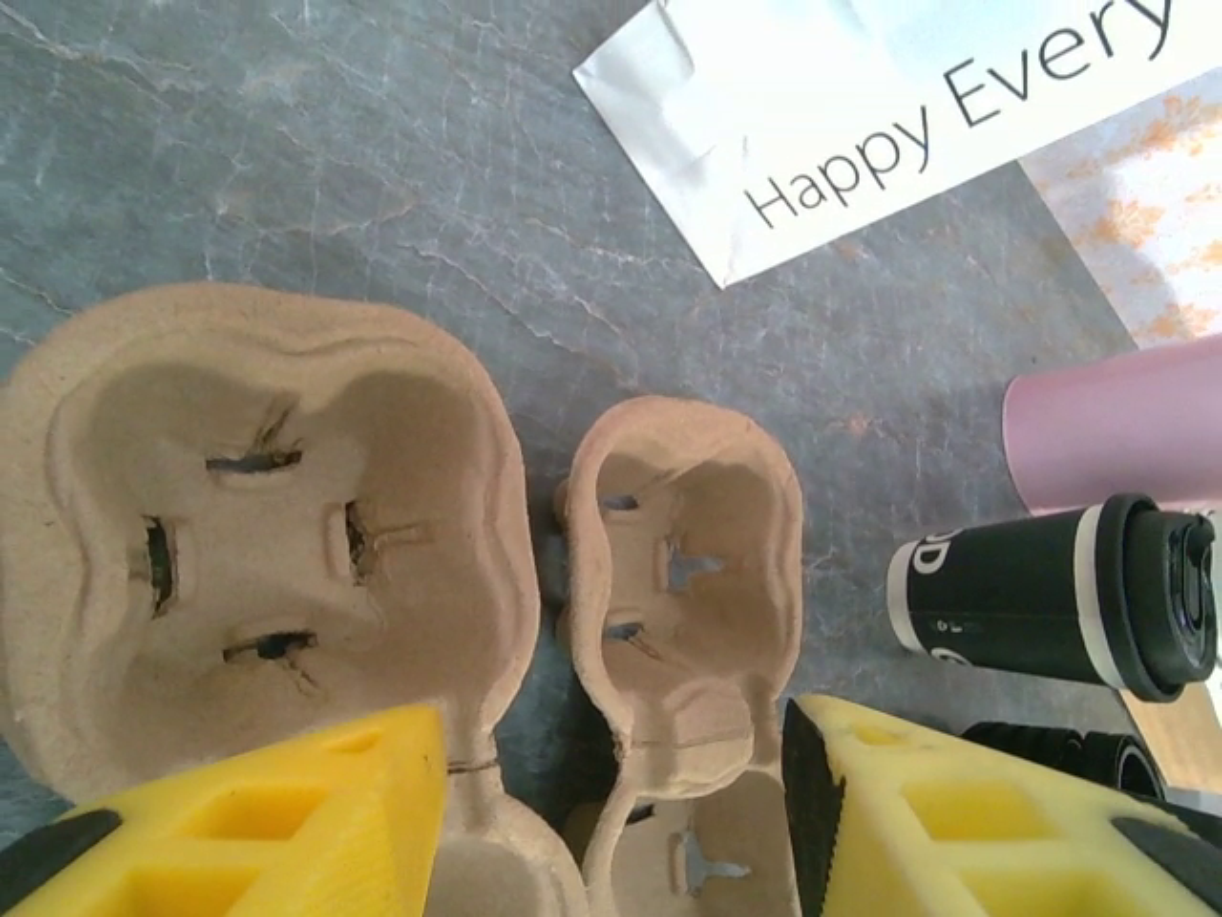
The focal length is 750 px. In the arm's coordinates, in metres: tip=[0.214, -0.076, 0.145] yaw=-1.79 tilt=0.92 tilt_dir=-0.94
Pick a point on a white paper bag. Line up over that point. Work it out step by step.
White paper bag: pixel (898, 96)
Spot straight below the gripper: (308, 679)
Gap right in the picture ≈ 0.152 m
Gap up in the picture ≈ 0.179 m
Picture right, in the arm's axes = (cos(yaw), sin(yaw)) = (cos(-1.79), sin(-1.79)) = (-0.217, -0.976)
Picture up, in the arm's axes = (-sin(yaw), cos(yaw)) = (0.976, -0.217)
Move = gap right * picture right + gap up * picture up = 0.152 * (-0.217, -0.976) + 0.179 * (0.976, -0.217) = (0.142, -0.187) m
Goal = tip + move = (0.214, -0.076) + (0.142, -0.187) = (0.356, -0.263) m
Length of the move = sqrt(0.142^2 + (-0.187)^2) = 0.235 m
Already lined up (within 0.02 m)? 0.235 >= 0.02, so no
